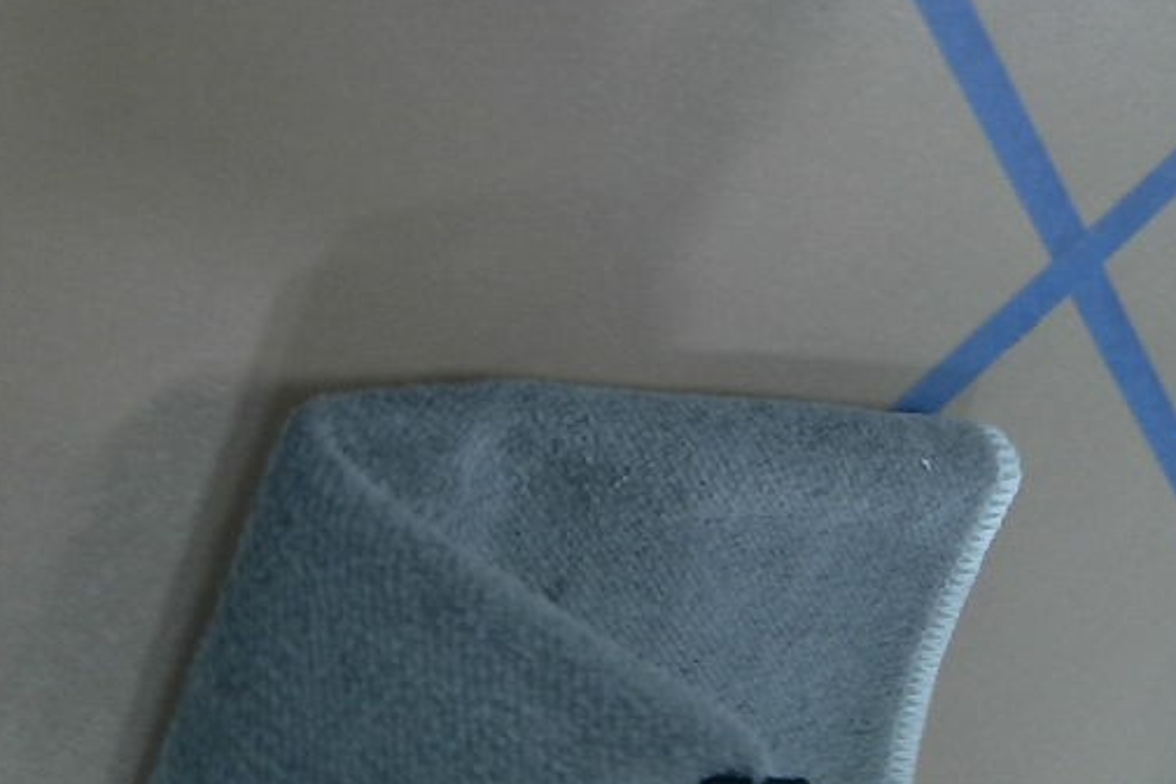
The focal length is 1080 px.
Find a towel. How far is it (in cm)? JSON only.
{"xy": [509, 596], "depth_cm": 16.9}
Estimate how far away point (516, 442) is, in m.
0.19
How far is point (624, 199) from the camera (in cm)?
19.4
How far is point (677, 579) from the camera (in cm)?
20.7
